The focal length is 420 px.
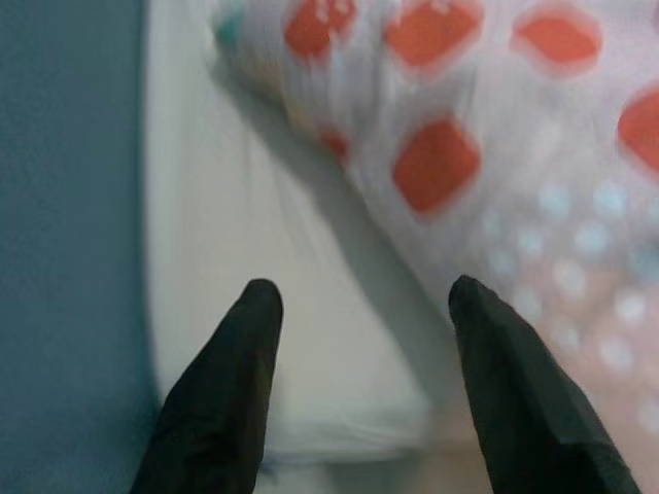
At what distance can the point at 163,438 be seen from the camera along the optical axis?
63 millimetres

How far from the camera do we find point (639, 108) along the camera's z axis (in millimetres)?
176

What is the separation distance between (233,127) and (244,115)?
1.6 centimetres

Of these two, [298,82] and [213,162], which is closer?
[298,82]

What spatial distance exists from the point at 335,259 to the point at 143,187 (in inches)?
7.90

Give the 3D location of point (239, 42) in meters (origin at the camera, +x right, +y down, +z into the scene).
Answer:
(-0.081, -0.180, 0.370)

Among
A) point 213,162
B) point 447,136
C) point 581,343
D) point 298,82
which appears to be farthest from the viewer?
point 213,162

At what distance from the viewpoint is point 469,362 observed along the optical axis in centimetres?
9.3

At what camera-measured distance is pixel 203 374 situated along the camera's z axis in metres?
0.071

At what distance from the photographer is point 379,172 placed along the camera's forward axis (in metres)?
0.263

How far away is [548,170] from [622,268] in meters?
0.052

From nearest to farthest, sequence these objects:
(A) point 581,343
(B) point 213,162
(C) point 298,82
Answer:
(A) point 581,343
(C) point 298,82
(B) point 213,162

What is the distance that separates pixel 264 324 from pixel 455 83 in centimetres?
18.2

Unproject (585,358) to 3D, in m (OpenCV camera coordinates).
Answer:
(0.108, 0.048, 0.177)

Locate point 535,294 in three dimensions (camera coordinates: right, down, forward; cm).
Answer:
(9.4, 2.3, 19.1)

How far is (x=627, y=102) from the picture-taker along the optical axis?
0.179m

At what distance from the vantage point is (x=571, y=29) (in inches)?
7.75

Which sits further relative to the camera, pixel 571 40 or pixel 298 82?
pixel 298 82

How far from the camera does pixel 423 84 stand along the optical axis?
22.9 cm

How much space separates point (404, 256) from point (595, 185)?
11.8 centimetres

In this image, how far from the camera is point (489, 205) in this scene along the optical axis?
0.207 meters

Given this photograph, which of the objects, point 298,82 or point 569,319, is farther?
point 298,82

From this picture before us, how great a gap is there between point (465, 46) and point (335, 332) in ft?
0.652
